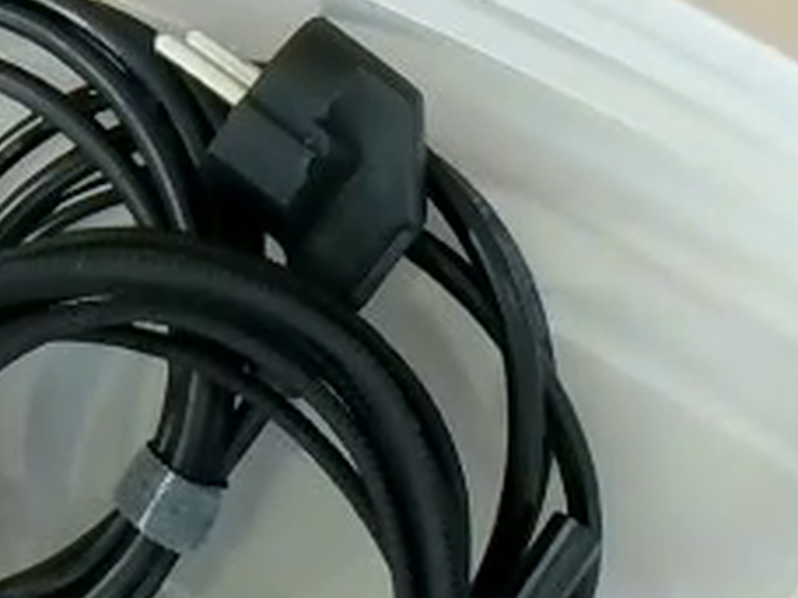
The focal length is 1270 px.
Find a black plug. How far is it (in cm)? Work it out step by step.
Position in the image: (316, 166)
Opposite edges: (247, 92), (420, 230)
Apparent span = sqrt((420 - 247)^2 + (230 - 92)^2) = 221 px
True span ≈ 3.8 cm
Distance = focal length * true span / apparent span = 1270 * 3.8 / 221 = 21.8 cm
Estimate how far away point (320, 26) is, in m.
0.20
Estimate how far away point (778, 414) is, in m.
0.24
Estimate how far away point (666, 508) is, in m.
0.25
